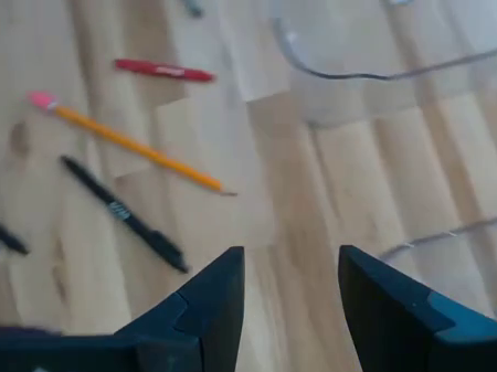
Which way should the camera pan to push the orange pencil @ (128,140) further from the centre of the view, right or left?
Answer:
right
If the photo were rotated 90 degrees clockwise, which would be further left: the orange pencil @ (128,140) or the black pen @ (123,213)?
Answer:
the black pen
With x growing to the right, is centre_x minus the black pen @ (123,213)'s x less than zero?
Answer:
no
